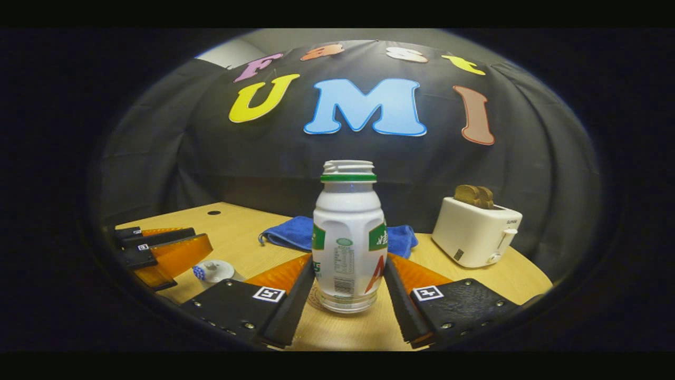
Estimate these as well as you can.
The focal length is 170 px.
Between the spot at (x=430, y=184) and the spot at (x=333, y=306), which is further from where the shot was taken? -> The spot at (x=430, y=184) lies farther out.
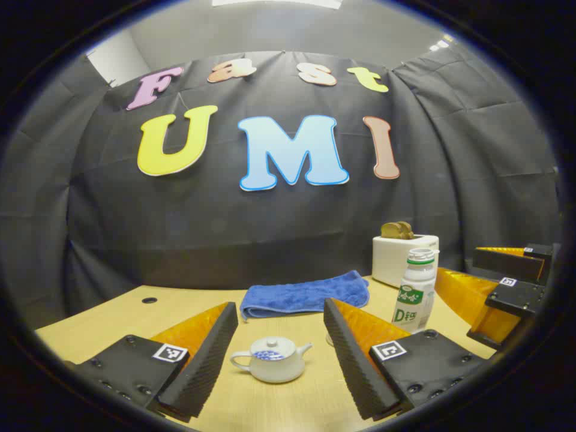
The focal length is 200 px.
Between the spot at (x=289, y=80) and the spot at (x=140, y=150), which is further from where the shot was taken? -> The spot at (x=289, y=80) lies farther out.
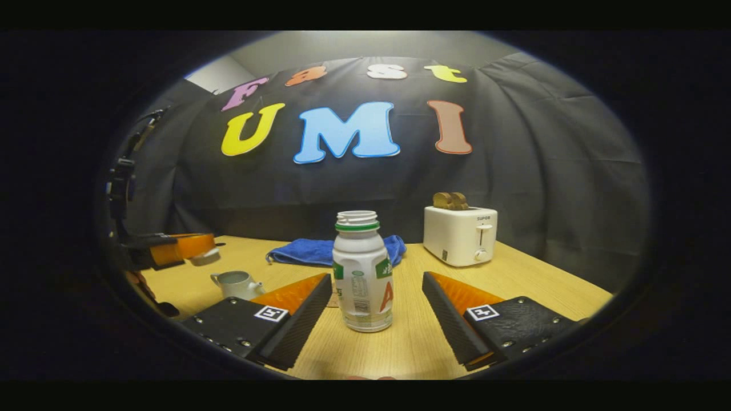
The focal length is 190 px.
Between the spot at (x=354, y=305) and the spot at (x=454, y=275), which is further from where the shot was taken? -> The spot at (x=454, y=275) lies farther out.
